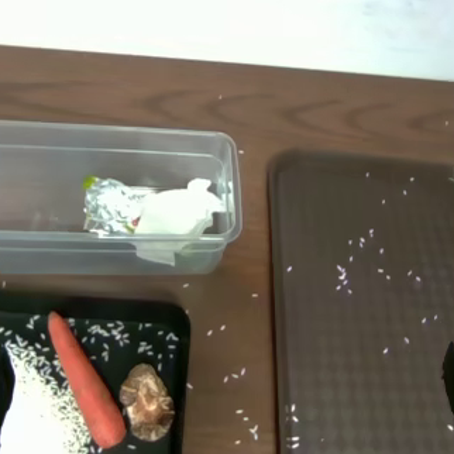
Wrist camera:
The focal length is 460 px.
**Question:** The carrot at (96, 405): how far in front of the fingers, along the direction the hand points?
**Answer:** 20.7 cm

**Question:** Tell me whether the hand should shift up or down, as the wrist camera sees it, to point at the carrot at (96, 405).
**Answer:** down

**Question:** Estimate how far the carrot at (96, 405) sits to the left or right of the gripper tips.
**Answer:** 11.7 cm to the left

